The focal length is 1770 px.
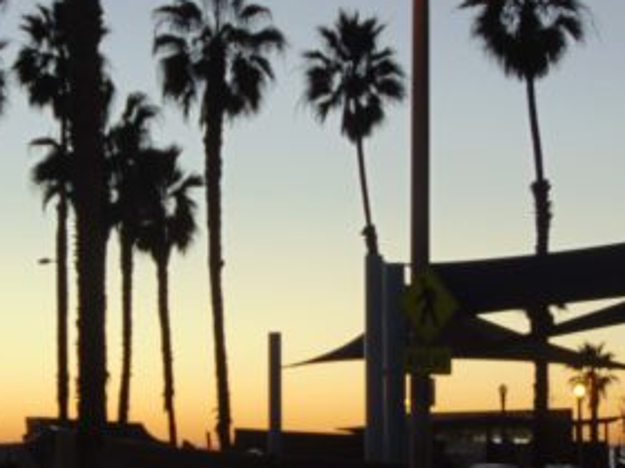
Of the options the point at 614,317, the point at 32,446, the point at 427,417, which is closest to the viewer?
the point at 427,417

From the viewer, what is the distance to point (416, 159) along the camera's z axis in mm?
17551

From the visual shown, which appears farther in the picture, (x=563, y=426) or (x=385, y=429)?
(x=563, y=426)

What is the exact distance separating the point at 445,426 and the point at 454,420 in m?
0.48

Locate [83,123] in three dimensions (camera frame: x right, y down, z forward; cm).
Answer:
(-355, -172, 2740)

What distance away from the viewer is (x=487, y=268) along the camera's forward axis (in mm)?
33705

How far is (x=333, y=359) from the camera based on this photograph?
4274 cm

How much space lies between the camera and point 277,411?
44543 mm

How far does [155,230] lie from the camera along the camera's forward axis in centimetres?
6642

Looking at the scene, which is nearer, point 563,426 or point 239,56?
point 239,56

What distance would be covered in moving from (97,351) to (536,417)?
23.6 meters

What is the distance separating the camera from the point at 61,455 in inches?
1292

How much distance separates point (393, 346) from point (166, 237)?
3508 centimetres

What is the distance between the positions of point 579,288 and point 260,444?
81.2 ft

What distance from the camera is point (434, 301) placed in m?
17.1

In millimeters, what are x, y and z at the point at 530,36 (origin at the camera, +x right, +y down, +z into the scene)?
(6097, -5544, 50592)

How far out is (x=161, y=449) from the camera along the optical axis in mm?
33482

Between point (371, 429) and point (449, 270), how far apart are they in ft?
14.5

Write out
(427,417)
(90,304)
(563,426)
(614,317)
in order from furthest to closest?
(563,426), (614,317), (90,304), (427,417)

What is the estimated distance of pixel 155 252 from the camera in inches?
2633

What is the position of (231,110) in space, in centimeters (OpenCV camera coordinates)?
(-245, -373, 5343)

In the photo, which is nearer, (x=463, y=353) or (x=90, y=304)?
(x=90, y=304)

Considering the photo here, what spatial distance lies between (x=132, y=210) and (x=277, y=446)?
1966 centimetres
